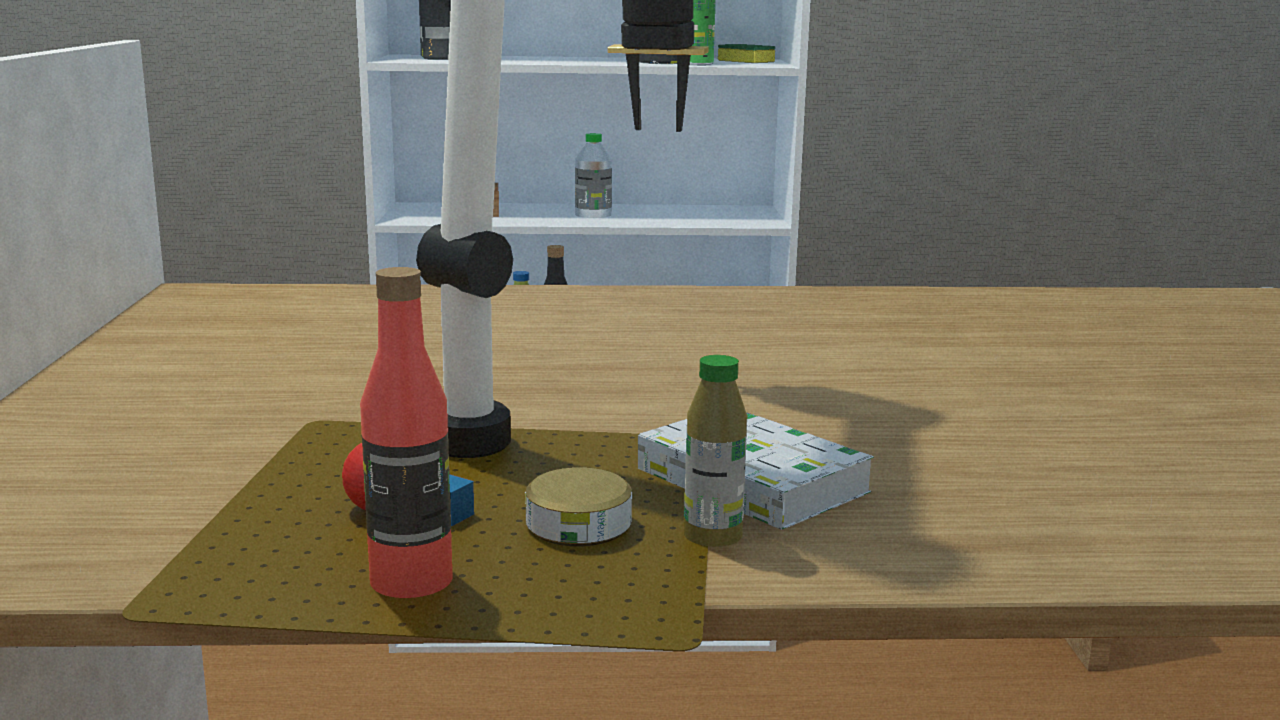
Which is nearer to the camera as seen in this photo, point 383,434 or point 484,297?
point 383,434

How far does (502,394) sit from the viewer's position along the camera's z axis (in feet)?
4.320

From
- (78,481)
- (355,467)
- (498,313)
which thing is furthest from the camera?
(498,313)

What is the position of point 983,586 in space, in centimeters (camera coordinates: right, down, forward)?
(25.4, 16.7, 91.4)

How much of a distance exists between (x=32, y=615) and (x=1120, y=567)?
2.606 ft

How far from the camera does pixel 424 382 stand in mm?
850

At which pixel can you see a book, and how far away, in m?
(774, 469), 1.036 m

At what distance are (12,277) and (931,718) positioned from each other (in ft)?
5.469

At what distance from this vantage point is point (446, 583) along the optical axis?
2.949 ft

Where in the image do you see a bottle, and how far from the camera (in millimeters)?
[715, 456], 947 millimeters

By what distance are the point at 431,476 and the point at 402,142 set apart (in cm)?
159.5

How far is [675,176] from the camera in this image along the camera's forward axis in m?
2.386

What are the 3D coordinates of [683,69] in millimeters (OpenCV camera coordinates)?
(45, -300, 1277)

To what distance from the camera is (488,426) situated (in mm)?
1133

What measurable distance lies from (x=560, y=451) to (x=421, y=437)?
318 millimetres

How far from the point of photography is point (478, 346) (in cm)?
112.4

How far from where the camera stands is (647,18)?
48.66 inches

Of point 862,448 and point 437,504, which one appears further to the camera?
point 862,448

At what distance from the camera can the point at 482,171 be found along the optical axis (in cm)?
108.5
